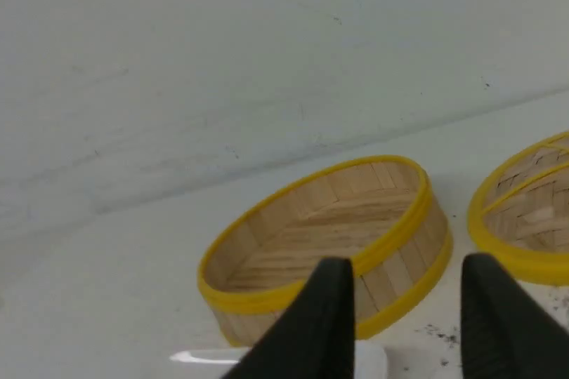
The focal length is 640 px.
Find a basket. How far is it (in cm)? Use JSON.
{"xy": [360, 213], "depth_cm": 64.5}
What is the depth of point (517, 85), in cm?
82.6
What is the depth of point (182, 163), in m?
1.07
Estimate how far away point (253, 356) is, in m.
0.08
